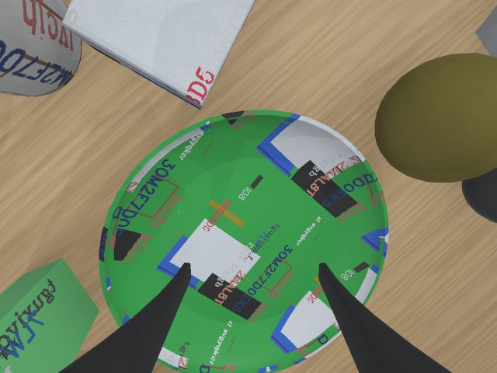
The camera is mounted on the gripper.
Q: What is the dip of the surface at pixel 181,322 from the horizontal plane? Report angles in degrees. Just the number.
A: 29
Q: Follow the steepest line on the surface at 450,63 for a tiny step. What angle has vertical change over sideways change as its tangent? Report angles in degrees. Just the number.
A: 68
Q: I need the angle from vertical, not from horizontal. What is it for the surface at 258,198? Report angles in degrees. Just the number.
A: 90
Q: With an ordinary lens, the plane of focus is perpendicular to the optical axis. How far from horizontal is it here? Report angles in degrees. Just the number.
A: 18
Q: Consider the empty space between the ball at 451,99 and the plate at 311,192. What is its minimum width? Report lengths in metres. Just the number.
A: 0.010
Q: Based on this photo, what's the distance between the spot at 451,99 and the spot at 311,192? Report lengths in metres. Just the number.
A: 0.083
